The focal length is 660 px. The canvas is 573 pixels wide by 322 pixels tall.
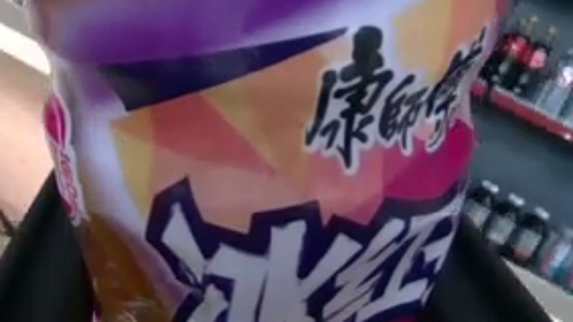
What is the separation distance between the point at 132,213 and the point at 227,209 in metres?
0.011

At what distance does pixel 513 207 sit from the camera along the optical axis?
1795 mm

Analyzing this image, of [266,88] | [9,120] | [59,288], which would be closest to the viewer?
[266,88]

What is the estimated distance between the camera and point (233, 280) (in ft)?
0.247

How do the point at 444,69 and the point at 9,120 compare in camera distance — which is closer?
the point at 444,69

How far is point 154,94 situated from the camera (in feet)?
0.216

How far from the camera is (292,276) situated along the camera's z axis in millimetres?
76

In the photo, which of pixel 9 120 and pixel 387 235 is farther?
pixel 9 120

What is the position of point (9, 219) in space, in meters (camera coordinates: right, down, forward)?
(-0.247, 0.053, 0.567)

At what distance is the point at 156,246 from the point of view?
0.074m

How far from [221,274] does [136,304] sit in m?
0.014

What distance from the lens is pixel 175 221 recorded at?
0.072 m

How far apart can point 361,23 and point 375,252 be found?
0.028 meters

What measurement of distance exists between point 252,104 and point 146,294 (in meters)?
0.028

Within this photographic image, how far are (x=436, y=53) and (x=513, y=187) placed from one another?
75.75 inches

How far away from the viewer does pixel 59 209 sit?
10.1 cm

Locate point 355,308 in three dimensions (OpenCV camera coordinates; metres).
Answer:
(0.008, 0.018, 0.082)

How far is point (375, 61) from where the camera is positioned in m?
0.066

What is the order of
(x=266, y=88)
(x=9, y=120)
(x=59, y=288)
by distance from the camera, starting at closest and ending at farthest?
(x=266, y=88), (x=59, y=288), (x=9, y=120)

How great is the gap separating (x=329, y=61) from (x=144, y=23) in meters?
0.018

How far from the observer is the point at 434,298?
92 mm

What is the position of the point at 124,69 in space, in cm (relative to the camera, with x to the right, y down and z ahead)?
(-1.6, -0.9, 6.5)
